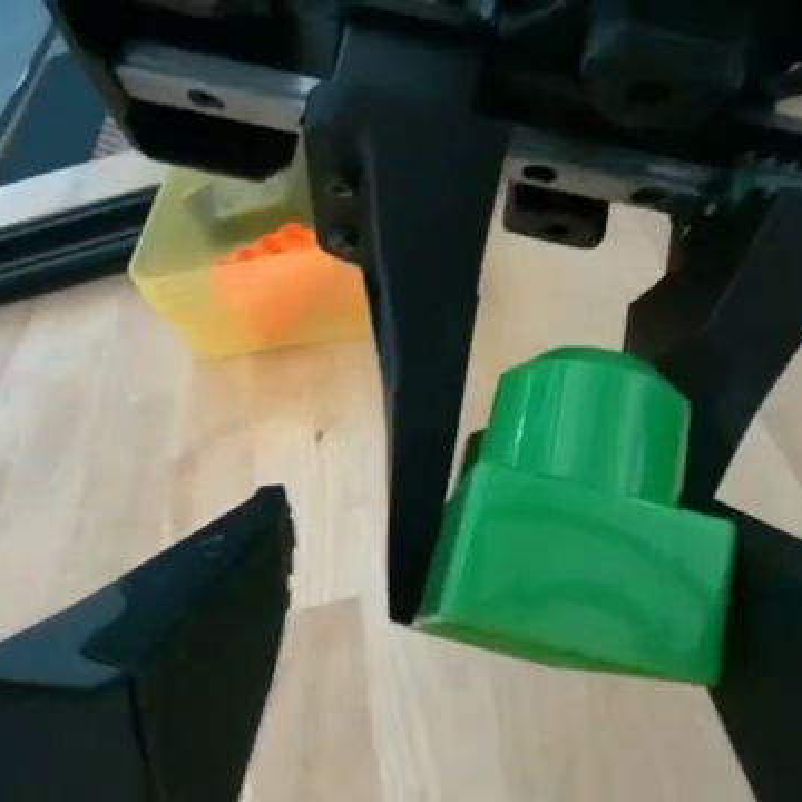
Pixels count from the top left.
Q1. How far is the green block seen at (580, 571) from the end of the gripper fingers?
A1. ~0.027 m

